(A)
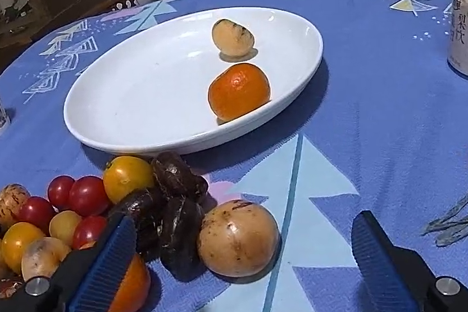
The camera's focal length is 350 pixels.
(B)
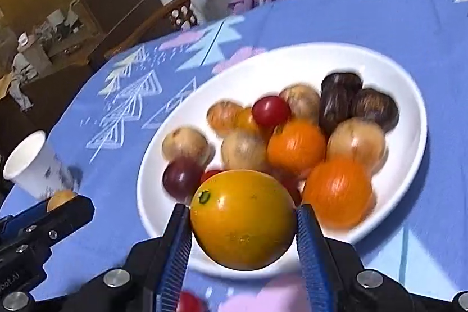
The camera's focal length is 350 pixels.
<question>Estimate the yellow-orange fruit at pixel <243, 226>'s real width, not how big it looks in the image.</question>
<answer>3.5 centimeters.</answer>
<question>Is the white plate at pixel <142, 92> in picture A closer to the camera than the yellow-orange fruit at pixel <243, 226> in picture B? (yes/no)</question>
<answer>No.</answer>
